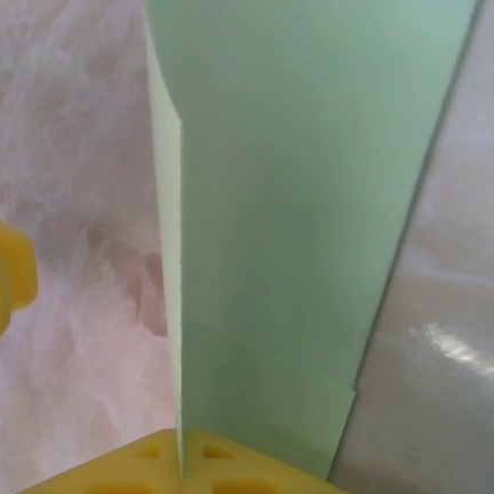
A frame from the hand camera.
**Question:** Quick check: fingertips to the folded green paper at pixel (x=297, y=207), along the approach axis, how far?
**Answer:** 2.9 cm forward.

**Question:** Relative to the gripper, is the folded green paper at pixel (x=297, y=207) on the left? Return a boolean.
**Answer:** False

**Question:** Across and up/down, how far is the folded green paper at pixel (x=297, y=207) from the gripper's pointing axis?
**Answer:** 2.5 cm right, 4.3 cm up.

